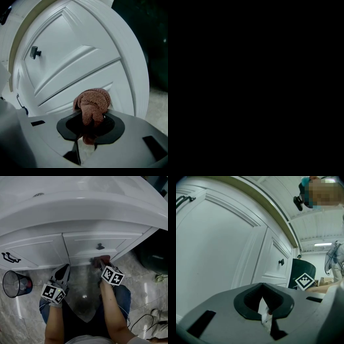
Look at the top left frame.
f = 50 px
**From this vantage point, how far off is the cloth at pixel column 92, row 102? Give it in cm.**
8.0

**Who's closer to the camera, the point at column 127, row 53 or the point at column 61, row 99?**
point at column 127, row 53

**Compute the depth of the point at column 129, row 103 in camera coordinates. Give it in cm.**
8.4

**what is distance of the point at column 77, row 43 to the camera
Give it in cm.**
7.4

